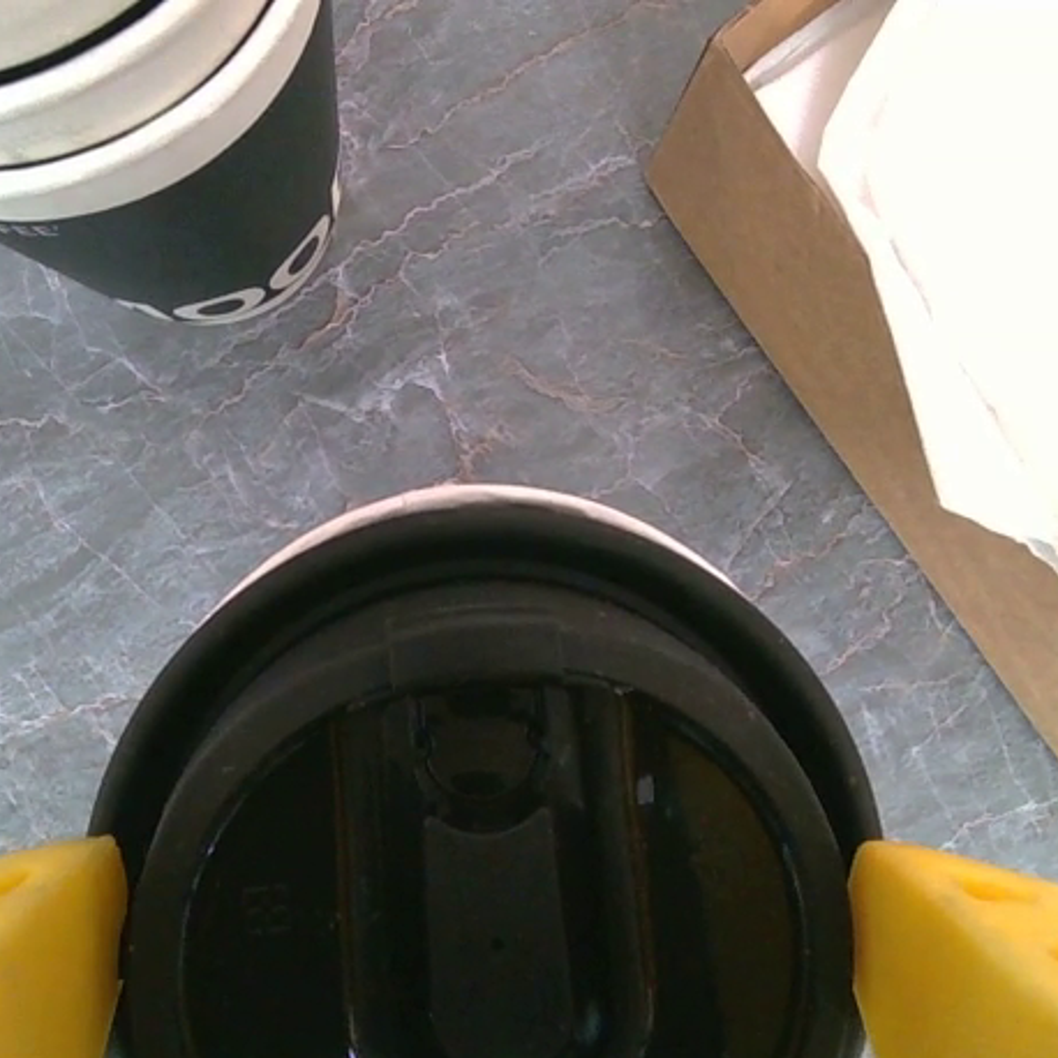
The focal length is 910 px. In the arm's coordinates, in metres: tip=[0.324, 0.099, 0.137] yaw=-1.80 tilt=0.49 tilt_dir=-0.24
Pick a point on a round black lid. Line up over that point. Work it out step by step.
Round black lid: at (490, 696)
Going straight down, the gripper lands at: (491, 886)
Gap right in the image ≈ -0.001 m
Gap up in the image ≈ 0.020 m
Image right, in the arm's axes = (cos(yaw), sin(yaw)) = (cos(-1.80), sin(-1.80)) = (-0.227, -0.974)
Image up, in the arm's axes = (-sin(yaw), cos(yaw)) = (0.974, -0.227)
Move = gap right * image right + gap up * image up = -0.001 * (-0.227, -0.974) + 0.020 * (0.974, -0.227) = (0.020, -0.004) m
New position = tip + move = (0.324, 0.099) + (0.020, -0.004) = (0.344, 0.095) m
Length of the move = sqrt(0.020^2 + (-0.004)^2) = 0.02040 m
Already lined up (within 0.02 m)? 0.02040 >= 0.02, so no
